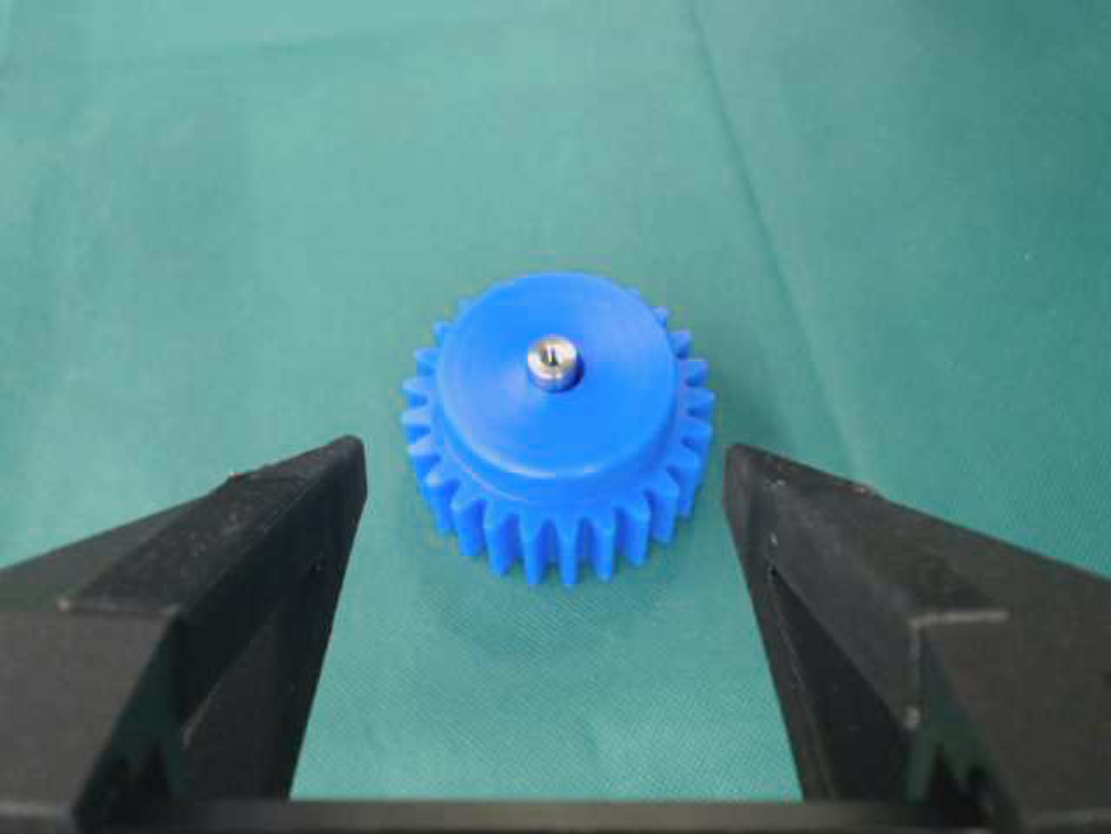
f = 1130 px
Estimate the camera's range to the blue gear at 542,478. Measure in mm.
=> roughly 260 mm
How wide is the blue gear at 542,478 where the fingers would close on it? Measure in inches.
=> roughly 3.1 in
